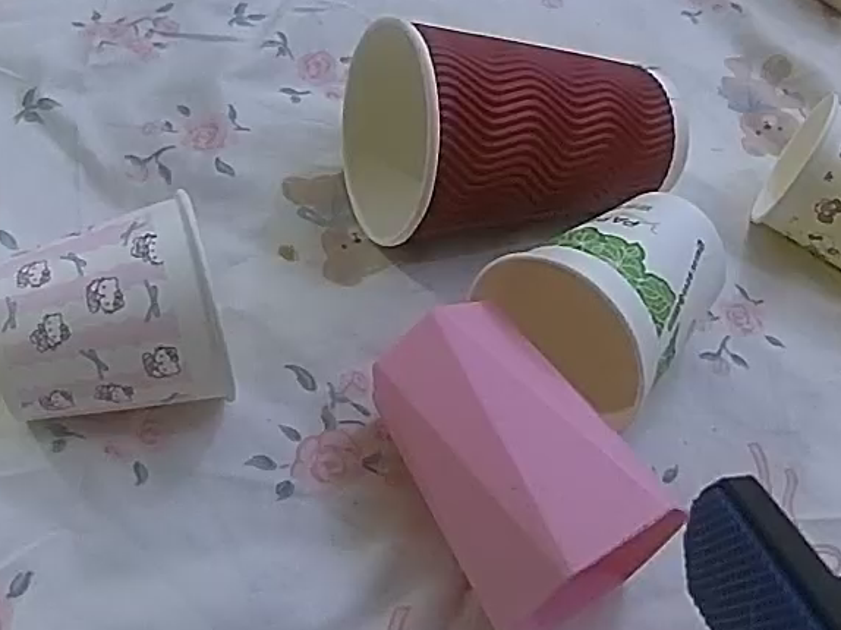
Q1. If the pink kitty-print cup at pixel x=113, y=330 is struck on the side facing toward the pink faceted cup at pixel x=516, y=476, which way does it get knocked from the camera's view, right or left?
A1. Left

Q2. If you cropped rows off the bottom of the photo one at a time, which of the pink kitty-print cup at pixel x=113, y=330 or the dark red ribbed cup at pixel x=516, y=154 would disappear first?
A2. The pink kitty-print cup

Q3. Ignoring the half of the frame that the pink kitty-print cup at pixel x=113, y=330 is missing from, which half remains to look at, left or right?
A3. Left

